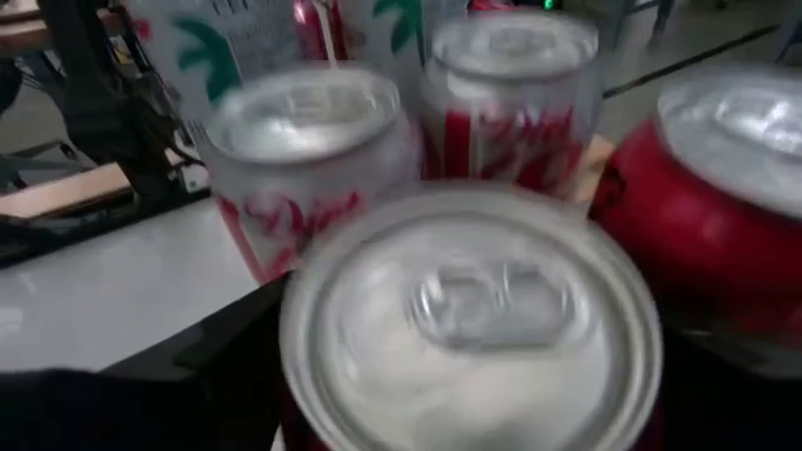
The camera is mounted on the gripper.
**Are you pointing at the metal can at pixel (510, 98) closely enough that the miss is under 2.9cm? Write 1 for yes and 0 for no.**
0

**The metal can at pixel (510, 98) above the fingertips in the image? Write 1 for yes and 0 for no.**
1

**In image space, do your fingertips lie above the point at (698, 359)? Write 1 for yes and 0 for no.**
1

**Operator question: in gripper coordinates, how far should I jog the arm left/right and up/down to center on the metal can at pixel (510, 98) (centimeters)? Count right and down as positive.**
(2.2, -4.9)

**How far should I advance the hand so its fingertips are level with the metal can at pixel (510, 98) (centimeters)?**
3.2

